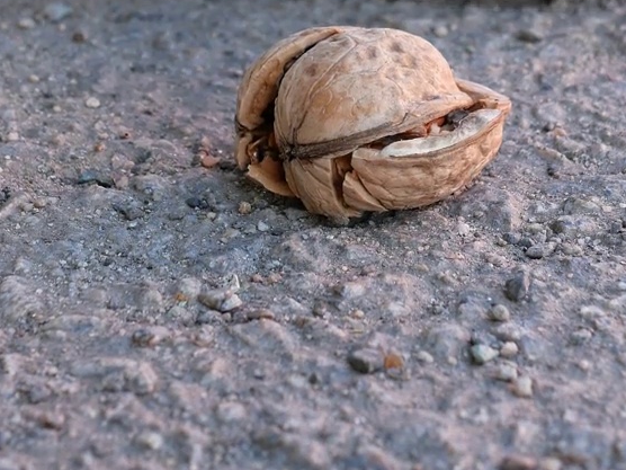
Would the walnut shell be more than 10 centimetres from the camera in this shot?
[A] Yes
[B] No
[A]
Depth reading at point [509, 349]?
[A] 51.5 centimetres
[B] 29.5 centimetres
[B]
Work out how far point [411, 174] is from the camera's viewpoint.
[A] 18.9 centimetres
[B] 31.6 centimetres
[B]
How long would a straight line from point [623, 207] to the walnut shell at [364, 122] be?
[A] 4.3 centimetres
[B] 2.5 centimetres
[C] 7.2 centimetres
[A]
